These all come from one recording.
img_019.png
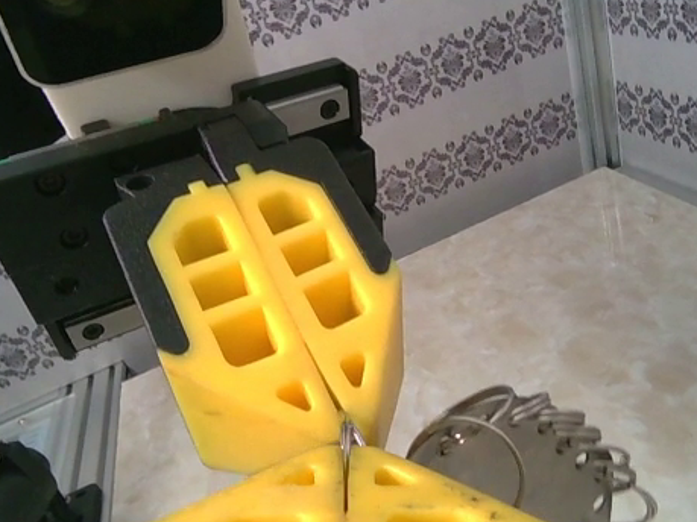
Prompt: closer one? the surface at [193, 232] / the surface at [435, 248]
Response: The surface at [193, 232]

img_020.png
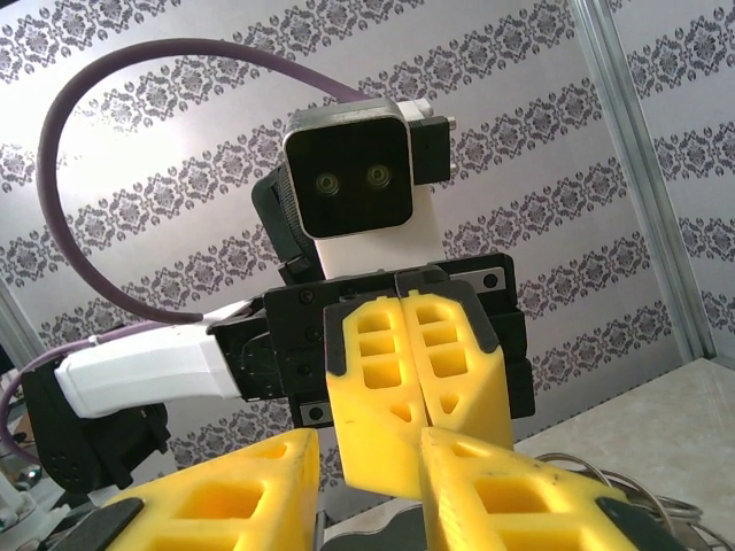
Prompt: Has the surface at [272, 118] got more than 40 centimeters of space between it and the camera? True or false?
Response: True

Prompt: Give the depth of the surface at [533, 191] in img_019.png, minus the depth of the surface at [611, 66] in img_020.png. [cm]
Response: 17 centimeters

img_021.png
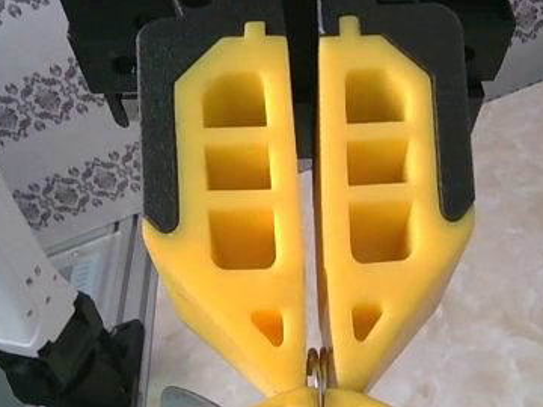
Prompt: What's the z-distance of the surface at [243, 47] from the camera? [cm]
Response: Around 11 centimeters

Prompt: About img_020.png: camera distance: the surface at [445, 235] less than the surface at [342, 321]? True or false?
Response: False

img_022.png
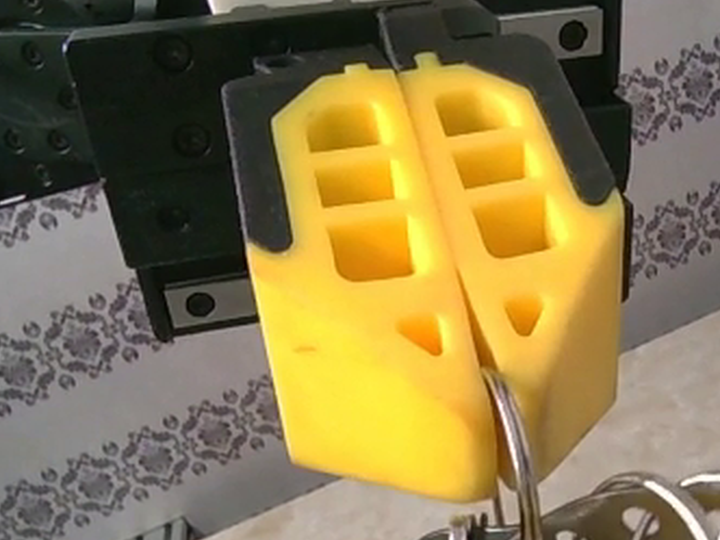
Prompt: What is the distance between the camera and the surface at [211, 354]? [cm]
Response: Around 79 centimeters

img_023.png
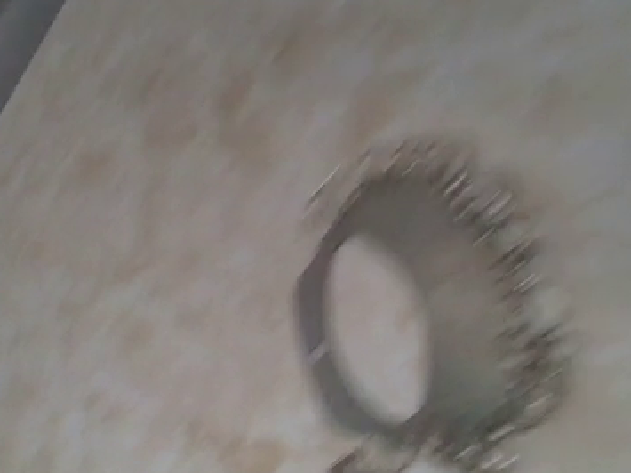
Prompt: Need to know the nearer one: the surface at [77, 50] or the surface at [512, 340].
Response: The surface at [512, 340]

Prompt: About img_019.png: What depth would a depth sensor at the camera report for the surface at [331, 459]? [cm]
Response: Around 9 centimeters

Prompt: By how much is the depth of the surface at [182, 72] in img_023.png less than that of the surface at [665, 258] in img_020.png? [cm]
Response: 17 centimeters

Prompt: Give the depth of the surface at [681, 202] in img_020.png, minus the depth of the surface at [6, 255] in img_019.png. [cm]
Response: 57 centimeters

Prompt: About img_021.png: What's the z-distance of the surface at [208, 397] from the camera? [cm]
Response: Around 55 centimeters

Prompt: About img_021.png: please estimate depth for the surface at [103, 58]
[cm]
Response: Around 14 centimeters

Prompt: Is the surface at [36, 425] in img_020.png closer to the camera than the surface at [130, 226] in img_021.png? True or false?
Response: True

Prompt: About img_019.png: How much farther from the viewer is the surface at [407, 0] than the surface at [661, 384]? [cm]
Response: Around 21 centimeters

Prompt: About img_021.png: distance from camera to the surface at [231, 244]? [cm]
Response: Around 11 centimeters

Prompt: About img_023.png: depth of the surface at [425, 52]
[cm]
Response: Around 45 centimeters

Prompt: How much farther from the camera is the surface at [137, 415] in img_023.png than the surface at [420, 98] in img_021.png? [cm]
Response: 33 centimeters

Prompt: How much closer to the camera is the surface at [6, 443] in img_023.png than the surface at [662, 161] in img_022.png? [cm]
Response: 30 centimeters

